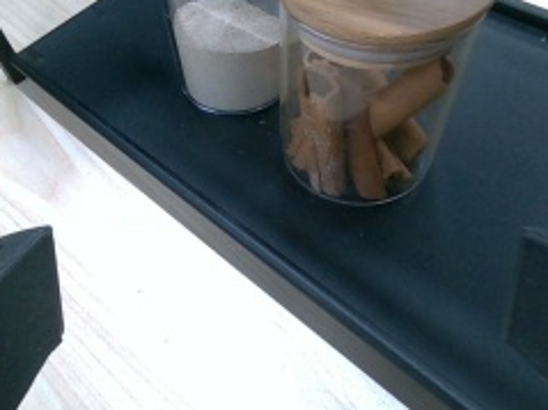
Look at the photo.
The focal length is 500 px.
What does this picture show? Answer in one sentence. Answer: A clear jar of brown rolled sticks with a wooden lid stands on a dark tray beside another clear container holding a pale, grainy substance.
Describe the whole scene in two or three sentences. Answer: A dark, rimmed tray sits above a pale wooden surface and holds two clear containers. One has a wooden lid and is filled with brown rolled sticks that look like cinnamon, while the other holds a pale powdery or grainy substance. Dark gripper fingers are visible at the left and right edges of the view.
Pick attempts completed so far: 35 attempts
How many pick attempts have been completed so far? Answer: 35 pick attempts have been completed so far.
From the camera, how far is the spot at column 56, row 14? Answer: 311 mm.
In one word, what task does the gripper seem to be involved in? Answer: Grasping
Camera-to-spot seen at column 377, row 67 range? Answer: 152 mm.
